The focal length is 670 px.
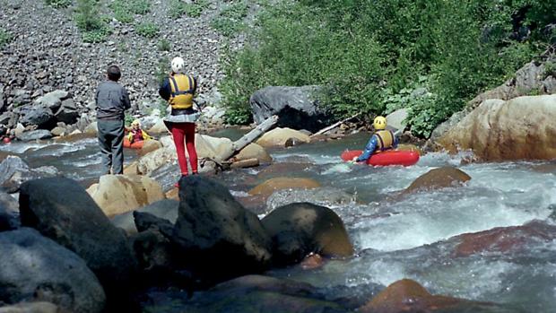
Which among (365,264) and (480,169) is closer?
(365,264)

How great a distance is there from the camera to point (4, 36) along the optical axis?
28.5 meters

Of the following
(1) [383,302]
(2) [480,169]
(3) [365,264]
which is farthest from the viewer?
(2) [480,169]

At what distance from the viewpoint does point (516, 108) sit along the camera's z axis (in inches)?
424

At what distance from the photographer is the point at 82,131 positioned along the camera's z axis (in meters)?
21.8

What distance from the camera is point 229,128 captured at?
20625mm

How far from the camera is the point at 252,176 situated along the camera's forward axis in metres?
10.8

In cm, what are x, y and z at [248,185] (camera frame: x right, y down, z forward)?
(-43, 43, 992)

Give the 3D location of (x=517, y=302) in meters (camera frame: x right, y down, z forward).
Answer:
(1.72, 1.05, 4.79)

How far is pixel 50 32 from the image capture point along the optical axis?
98.8ft

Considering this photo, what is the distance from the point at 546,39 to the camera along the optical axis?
13766mm

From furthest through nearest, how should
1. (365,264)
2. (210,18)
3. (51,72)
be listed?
(210,18)
(51,72)
(365,264)

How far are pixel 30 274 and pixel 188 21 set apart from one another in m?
30.3

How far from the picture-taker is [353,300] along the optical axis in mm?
4914

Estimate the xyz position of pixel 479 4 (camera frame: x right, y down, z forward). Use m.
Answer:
(4.88, -3.70, 16.20)

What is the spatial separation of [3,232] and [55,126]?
19.4 m

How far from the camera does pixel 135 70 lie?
1103 inches

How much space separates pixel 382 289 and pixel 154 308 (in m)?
1.73

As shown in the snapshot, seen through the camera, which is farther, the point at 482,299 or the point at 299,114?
the point at 299,114

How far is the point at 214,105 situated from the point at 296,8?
5.36 meters

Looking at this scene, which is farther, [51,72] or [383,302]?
[51,72]

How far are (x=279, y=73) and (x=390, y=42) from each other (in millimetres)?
3687

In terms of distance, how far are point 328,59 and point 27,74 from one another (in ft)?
42.9
